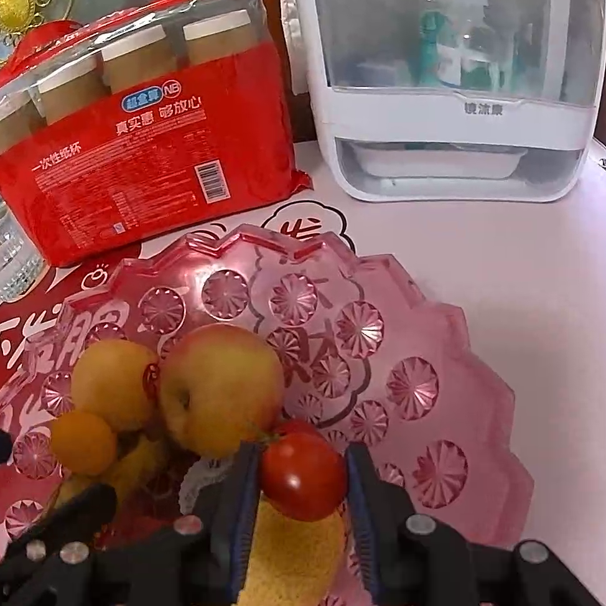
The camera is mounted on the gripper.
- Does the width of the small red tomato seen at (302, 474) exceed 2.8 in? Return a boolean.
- False
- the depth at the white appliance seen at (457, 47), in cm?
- Depth: 19.7 cm.
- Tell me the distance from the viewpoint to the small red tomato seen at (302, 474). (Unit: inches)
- 4.1 in from the camera.
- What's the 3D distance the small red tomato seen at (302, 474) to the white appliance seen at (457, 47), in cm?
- Roughly 30.1 cm in a straight line.
